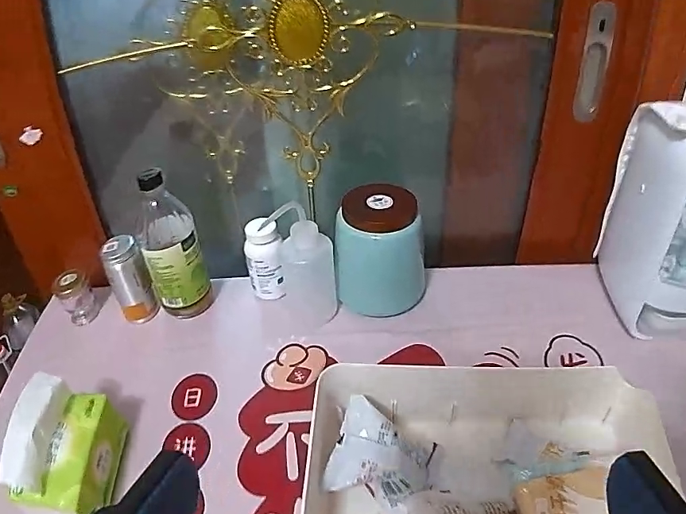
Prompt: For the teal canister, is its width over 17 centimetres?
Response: No

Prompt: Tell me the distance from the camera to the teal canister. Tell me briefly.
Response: Around 52.6 centimetres.

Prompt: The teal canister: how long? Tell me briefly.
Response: around 16.1 centimetres

